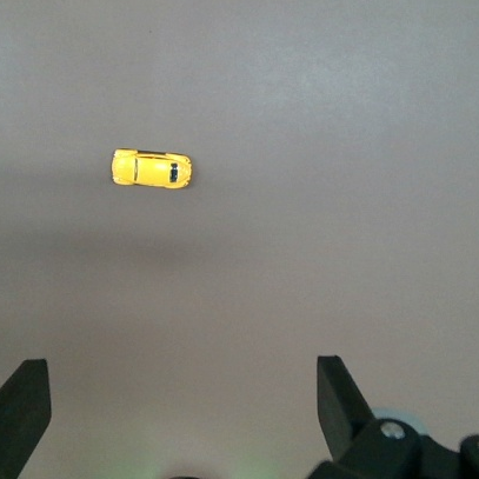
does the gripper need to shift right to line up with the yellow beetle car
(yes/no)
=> No.
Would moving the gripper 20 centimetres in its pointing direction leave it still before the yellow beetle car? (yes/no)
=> Yes.
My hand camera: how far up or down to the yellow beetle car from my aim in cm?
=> 5.1 centimetres up.
